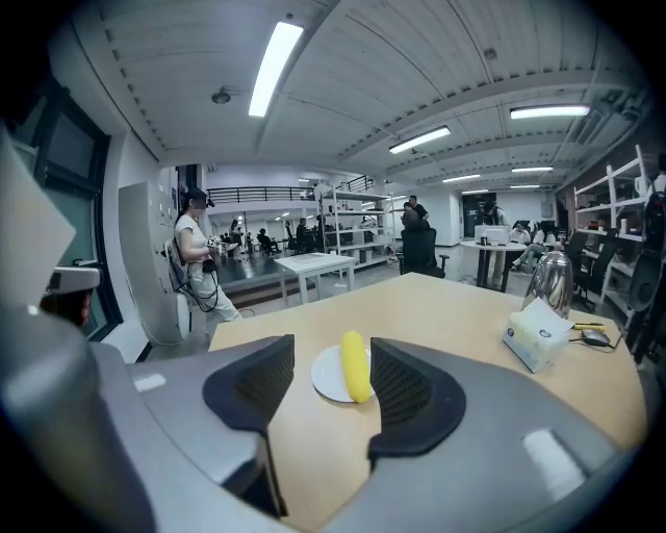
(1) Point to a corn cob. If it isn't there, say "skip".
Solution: x=356, y=367
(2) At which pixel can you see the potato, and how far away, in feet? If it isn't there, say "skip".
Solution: skip
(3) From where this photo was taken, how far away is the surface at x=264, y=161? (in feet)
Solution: 9.3 ft
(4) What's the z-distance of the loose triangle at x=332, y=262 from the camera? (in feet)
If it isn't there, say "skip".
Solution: skip
